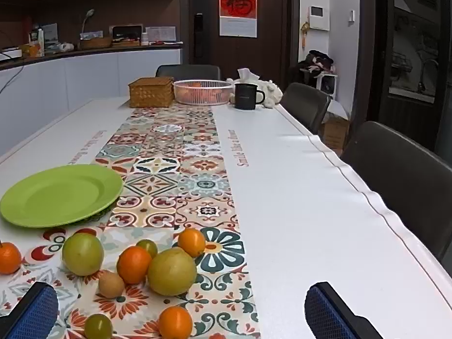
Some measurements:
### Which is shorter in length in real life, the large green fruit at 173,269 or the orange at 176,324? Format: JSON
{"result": "orange"}

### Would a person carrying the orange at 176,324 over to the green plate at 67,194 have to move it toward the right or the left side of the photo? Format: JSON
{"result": "left"}

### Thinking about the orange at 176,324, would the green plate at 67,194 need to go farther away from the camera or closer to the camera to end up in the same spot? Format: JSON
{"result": "closer"}

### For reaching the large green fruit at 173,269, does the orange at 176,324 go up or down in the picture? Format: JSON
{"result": "up"}

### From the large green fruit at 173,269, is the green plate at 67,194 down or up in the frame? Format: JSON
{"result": "up"}

